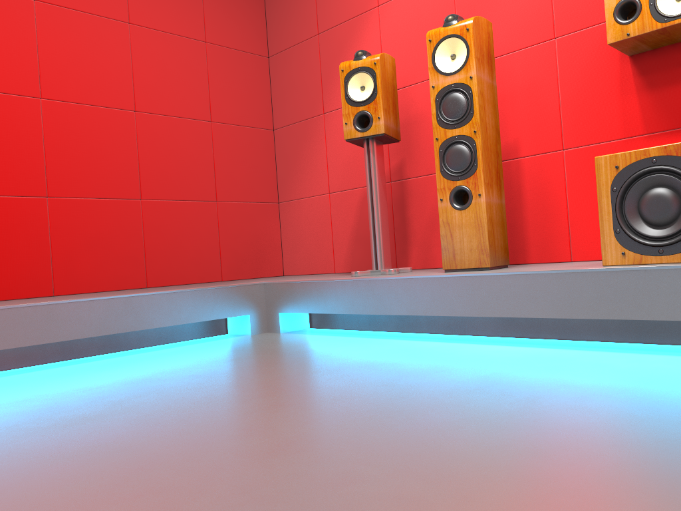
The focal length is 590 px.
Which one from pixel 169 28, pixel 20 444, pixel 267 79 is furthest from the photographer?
pixel 267 79

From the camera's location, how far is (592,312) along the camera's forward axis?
1782mm

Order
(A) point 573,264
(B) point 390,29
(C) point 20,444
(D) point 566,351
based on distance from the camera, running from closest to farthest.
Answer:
(C) point 20,444 < (D) point 566,351 < (A) point 573,264 < (B) point 390,29

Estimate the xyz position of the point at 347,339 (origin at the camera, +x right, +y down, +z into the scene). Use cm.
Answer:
(3, 35, 245)

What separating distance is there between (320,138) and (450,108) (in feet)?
4.82

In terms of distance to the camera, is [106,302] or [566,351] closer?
[566,351]

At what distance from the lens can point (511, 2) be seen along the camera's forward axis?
277 centimetres

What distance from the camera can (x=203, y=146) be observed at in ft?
11.9

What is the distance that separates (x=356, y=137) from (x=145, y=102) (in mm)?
1388

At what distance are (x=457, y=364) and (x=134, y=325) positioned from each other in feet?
4.51

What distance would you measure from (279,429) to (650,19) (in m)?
1.98

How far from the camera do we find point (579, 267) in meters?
2.02

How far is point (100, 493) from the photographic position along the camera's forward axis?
0.90m

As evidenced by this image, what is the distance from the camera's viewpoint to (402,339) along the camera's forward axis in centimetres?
235

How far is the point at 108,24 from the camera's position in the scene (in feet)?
10.7

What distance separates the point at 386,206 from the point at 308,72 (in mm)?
1381

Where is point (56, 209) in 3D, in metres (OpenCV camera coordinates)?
(-1.45, -0.23, 3.00)

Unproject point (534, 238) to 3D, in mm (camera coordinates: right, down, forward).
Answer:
(901, -79, 2742)

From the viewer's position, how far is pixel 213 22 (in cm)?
374

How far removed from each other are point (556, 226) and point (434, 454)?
193cm

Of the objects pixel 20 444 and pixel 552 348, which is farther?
pixel 552 348

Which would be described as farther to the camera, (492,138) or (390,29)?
(390,29)

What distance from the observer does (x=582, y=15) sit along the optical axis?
254 cm
